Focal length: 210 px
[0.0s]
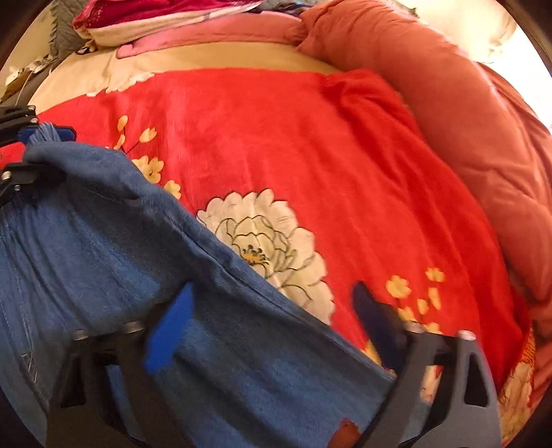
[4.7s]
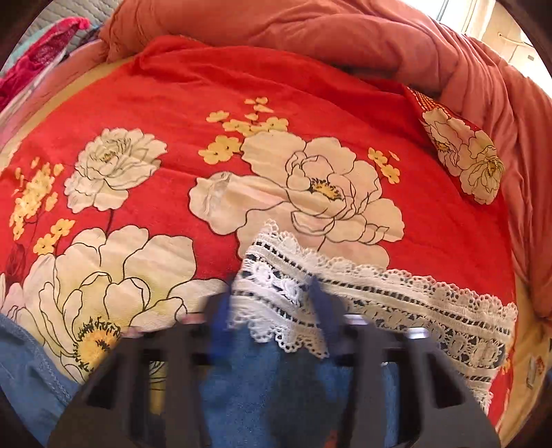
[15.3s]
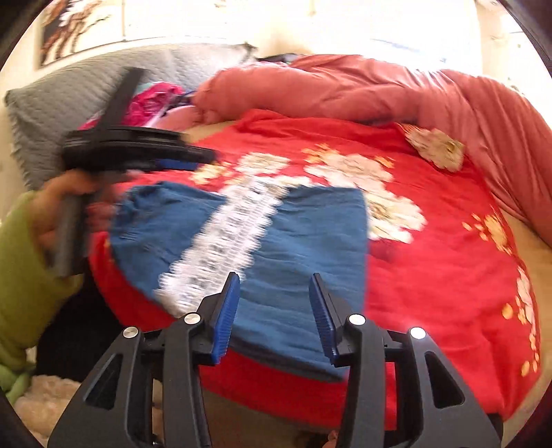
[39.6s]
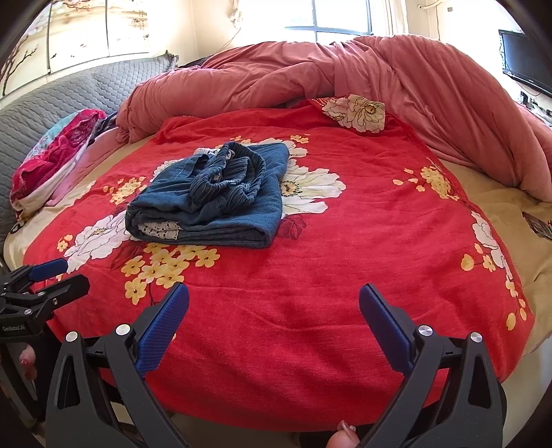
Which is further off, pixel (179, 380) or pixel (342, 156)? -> pixel (342, 156)
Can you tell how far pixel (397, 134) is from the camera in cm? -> 40.7
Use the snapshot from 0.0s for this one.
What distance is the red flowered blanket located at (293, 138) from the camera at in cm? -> 19.9
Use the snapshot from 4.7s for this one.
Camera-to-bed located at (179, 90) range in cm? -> 22.8
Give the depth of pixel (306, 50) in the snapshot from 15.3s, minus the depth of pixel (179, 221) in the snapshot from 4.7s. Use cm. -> 188.5
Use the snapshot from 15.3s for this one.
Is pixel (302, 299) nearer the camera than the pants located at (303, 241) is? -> yes
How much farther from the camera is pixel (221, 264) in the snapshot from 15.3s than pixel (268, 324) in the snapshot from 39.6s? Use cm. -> 5.4
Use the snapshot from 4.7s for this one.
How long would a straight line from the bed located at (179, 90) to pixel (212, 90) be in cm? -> 4.9
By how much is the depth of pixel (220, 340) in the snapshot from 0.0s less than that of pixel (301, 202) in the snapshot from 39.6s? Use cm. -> 15.8
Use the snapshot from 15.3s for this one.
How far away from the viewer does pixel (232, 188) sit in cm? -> 35.3
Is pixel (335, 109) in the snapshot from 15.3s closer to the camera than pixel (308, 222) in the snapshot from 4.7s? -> no
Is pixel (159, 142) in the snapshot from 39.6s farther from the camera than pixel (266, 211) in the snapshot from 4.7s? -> yes
